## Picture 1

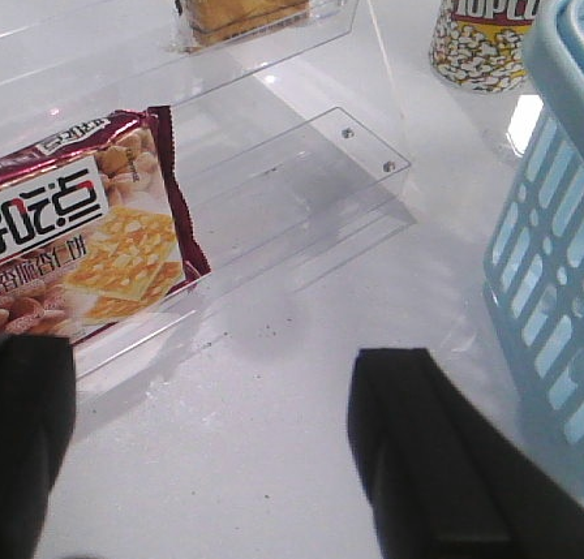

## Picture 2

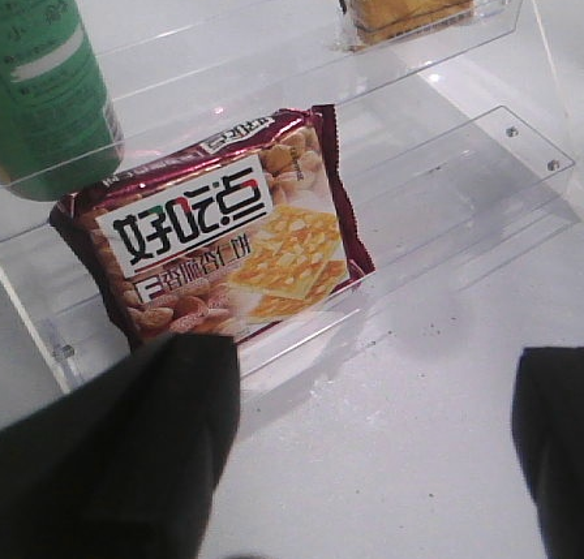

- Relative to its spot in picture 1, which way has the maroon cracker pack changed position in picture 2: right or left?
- right
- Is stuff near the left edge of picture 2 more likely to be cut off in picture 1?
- yes
